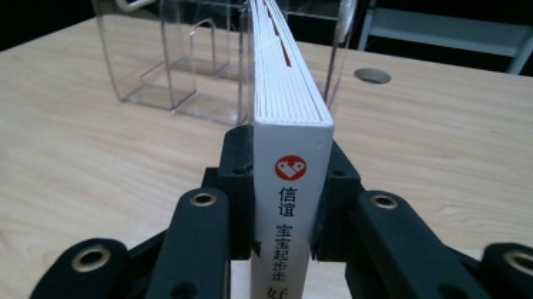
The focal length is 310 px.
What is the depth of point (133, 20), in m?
0.357
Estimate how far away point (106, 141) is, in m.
0.308
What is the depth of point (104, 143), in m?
0.306
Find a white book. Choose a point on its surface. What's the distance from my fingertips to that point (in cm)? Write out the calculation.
Where the fingertips would meet: at (274, 160), depth ≈ 11.2 cm
White book: at (294, 126), depth ≈ 6.7 cm
Ahead = object depth - fingertip depth = 6.7 - 11.2 = -4.5 cm
Right of the fingertips ≈ 0.1 cm
Down from the fingertips ≈ -1.0 cm
Straight-line distance = √(ahead² + right² + down²) = √((-4.5)² + 0.1² + (-1.0)²) = 4.6 cm
